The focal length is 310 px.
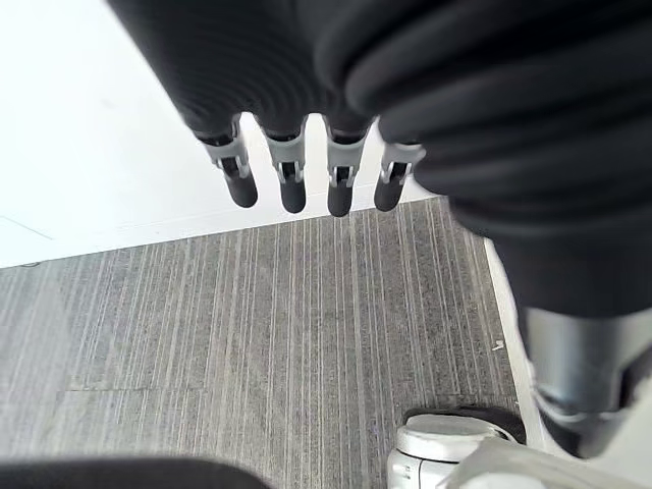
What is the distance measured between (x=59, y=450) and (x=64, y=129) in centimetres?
78.1

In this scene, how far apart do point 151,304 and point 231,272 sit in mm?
258

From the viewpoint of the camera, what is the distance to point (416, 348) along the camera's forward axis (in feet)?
2.19

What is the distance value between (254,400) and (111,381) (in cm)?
42.3

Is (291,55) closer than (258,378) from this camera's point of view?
Yes

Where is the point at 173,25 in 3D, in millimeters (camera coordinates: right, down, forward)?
(-33, -46, 63)

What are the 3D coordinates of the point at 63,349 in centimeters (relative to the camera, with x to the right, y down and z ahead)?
(-79.5, 28.2, 90.0)

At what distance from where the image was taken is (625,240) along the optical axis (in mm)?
69

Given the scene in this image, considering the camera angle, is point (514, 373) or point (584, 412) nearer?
point (584, 412)

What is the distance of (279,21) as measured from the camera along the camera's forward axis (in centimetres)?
6.0

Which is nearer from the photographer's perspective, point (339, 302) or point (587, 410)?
point (587, 410)

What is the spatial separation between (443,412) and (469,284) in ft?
0.89

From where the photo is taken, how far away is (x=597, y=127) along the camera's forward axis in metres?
0.05

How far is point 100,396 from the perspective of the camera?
0.81 m

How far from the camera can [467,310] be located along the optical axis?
67.3 cm

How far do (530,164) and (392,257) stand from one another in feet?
2.34

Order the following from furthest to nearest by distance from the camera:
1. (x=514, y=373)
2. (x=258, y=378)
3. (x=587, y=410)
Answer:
(x=258, y=378)
(x=514, y=373)
(x=587, y=410)

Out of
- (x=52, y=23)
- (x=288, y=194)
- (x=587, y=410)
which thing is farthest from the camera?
(x=52, y=23)

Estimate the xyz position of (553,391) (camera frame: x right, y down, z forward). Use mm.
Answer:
(68, 43, 97)

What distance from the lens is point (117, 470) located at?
137 millimetres

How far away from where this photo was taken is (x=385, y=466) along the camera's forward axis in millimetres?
599

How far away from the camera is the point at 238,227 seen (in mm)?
921

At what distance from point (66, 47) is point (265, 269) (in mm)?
568
